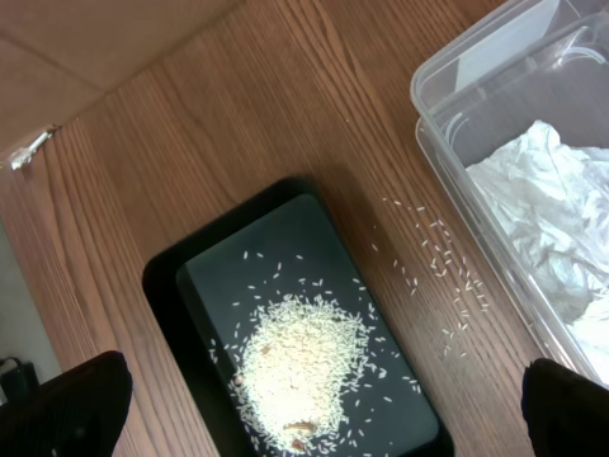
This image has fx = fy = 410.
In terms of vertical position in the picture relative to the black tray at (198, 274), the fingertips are further down.
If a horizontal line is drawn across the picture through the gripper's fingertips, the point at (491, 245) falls above it.
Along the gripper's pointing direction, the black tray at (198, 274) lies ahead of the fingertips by 0.277 m.
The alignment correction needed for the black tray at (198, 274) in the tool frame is 0.129 m to the left and 0.148 m down.
